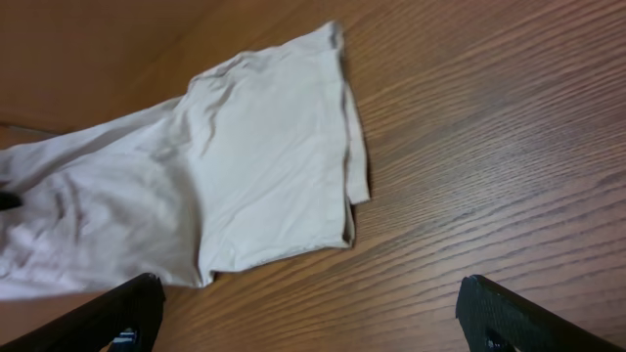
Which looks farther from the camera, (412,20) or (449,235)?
(412,20)

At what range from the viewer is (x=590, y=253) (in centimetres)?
23.7

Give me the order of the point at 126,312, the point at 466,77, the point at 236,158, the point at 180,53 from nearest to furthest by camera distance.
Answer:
1. the point at 126,312
2. the point at 466,77
3. the point at 236,158
4. the point at 180,53

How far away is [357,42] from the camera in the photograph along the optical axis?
412mm

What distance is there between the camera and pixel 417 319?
294mm

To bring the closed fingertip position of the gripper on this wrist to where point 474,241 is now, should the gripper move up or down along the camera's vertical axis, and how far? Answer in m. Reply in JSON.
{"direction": "down", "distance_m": 0.025}

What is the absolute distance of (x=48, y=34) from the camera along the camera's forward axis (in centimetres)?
63.4

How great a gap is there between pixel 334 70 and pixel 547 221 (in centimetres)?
27.4

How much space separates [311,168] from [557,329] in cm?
33.2

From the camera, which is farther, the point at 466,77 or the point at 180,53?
the point at 180,53

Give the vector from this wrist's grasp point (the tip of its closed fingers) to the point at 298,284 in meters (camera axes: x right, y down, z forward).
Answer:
(-0.013, 0.095, 0.280)

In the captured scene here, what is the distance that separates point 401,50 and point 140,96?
2.038 ft

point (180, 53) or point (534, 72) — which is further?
point (180, 53)

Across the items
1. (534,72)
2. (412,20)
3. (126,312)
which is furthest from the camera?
(412,20)

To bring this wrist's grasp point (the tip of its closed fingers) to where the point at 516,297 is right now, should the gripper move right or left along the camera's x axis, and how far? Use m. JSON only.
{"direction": "right", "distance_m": 0.049}

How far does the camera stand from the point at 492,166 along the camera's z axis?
0.947 ft

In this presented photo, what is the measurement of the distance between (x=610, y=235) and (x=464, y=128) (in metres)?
0.139

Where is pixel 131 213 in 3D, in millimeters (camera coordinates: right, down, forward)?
(-247, 54, 436)

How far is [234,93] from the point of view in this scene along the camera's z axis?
0.476 metres

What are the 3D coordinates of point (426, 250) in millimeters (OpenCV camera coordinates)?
(112, 73, 303)

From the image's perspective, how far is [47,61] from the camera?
2.269 ft

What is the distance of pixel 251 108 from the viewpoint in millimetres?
466

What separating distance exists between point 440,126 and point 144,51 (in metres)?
0.680

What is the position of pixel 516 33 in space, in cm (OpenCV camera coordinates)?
(20.0, -13.6, 30.3)

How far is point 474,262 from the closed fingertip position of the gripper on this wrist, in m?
0.238

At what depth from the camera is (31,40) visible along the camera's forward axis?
63.9 cm

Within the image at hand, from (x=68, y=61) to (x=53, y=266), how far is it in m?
0.538
